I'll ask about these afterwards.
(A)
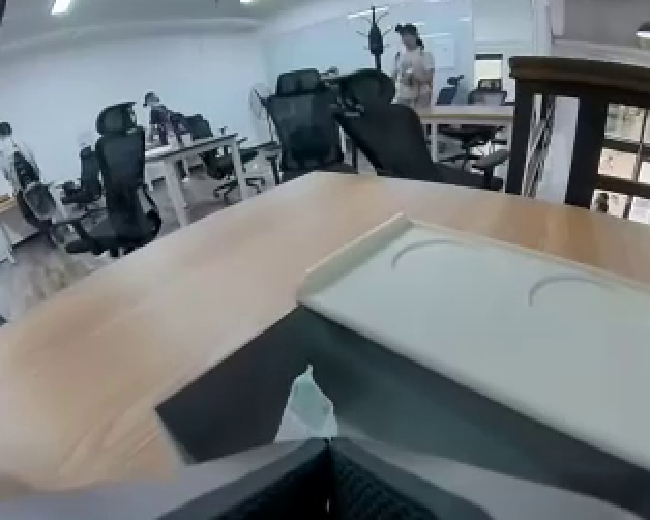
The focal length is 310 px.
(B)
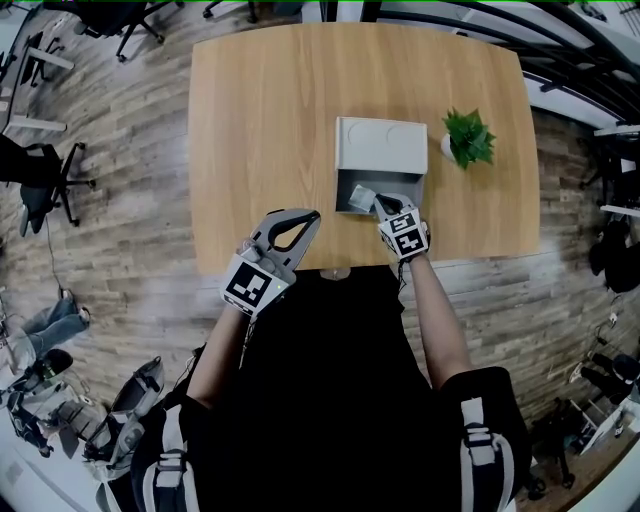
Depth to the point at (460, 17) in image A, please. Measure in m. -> approx. 3.90 m
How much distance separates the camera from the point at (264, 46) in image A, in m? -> approx. 5.84 m
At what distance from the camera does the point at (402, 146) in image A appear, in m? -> approx. 1.19 m
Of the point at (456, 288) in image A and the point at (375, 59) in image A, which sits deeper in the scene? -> the point at (375, 59) in image A
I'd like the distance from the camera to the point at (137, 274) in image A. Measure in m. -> approx. 0.45 m
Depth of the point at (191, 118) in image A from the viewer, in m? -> approx. 5.13 m
